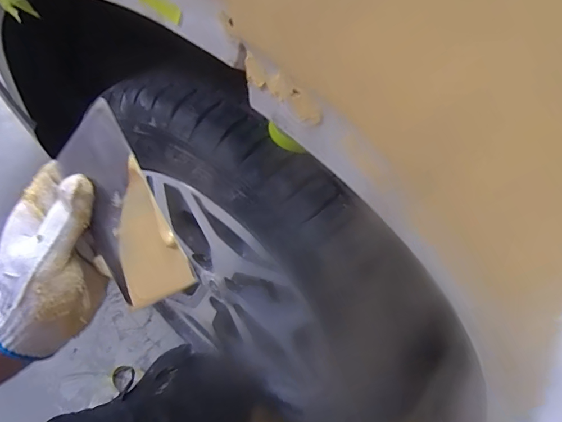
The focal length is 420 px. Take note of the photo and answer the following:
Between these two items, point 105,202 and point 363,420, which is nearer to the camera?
point 105,202

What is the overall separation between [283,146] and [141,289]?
0.206m

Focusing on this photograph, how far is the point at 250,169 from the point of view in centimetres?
43.7

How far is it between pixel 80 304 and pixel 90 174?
10.2 cm

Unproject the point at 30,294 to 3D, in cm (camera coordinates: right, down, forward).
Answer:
(-17.8, 5.9, 29.6)

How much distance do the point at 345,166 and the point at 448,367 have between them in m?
0.389

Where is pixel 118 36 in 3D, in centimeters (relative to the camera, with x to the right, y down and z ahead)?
(-26.6, -28.4, 68.3)

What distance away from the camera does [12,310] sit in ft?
0.997

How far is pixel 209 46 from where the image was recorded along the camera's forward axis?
330 millimetres

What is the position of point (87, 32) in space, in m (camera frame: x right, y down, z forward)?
(-0.305, -0.282, 0.660)

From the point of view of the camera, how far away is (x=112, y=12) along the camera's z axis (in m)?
0.633

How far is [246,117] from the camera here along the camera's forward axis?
447 millimetres

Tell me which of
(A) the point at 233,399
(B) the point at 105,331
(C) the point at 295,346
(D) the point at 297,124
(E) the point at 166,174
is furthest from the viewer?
(B) the point at 105,331

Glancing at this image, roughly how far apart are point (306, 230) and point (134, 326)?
733 millimetres

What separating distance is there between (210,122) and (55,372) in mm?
822

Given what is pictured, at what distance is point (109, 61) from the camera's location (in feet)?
2.398

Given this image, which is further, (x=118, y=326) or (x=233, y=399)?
(x=118, y=326)

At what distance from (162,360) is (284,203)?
50.3 cm

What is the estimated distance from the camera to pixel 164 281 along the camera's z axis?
297 millimetres

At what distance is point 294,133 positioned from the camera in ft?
0.962

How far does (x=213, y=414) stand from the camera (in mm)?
685

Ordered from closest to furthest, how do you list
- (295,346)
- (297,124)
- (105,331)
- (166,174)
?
1. (297,124)
2. (166,174)
3. (295,346)
4. (105,331)
